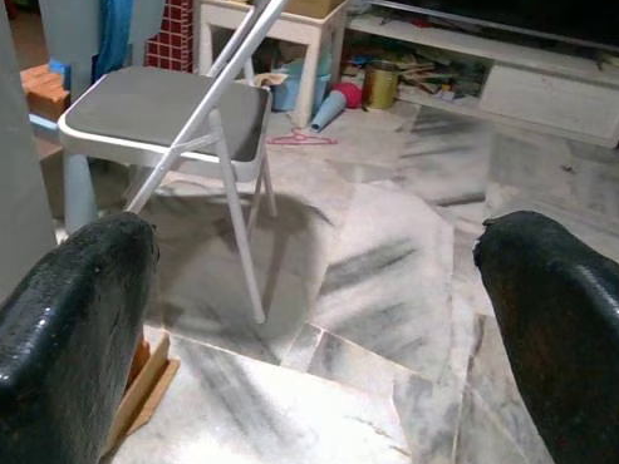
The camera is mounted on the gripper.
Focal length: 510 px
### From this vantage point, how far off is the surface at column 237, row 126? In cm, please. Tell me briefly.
Somewhere near 96.1 centimeters.

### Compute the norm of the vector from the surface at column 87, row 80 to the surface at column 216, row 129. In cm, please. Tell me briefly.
Just about 46.4 centimeters.

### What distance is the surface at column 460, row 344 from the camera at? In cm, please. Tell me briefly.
Roughly 112.9 centimeters.

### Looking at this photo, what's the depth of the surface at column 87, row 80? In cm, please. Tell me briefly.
The depth is 108.5 centimeters.

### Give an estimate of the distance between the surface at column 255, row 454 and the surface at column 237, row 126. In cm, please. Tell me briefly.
Close to 58.8 centimeters.

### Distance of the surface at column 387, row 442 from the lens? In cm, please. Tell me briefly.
93.1 centimeters or so.

